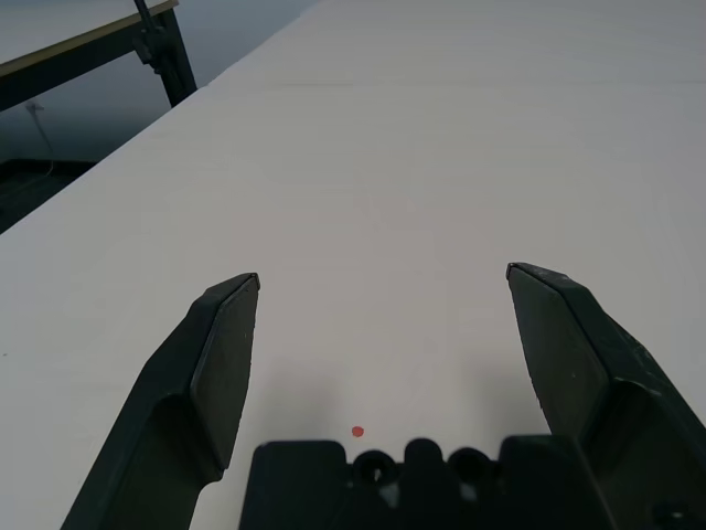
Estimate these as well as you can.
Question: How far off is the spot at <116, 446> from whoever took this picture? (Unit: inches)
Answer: That's 2.7 inches.

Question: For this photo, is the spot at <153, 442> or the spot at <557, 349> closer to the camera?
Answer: That would be the spot at <153, 442>.

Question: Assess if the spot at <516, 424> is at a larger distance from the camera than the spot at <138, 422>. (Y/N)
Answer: Y.

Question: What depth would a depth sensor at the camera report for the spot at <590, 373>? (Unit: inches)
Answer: Approximately 3.2 inches.

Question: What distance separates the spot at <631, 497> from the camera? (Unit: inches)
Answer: Roughly 2.8 inches.

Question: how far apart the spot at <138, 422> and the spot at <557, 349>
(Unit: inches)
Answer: 3.3 inches

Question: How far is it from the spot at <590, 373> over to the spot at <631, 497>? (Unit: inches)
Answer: roughly 0.8 inches

